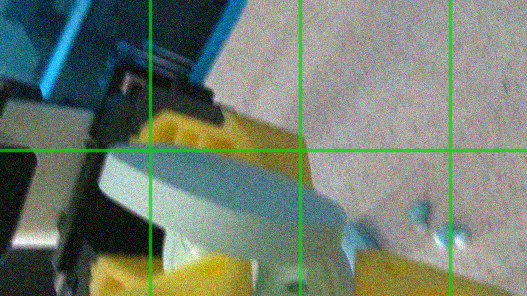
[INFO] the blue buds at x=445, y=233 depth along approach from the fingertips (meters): 0.193
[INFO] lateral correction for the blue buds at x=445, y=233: right
